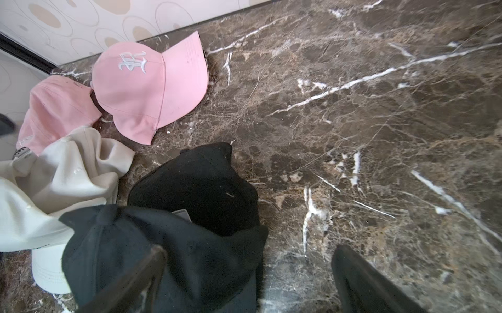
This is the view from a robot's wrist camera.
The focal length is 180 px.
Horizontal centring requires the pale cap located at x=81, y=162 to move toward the right.
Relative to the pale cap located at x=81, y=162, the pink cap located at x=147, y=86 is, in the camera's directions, 8.4 centimeters right, 12.0 centimeters up and 3.0 centimeters forward.
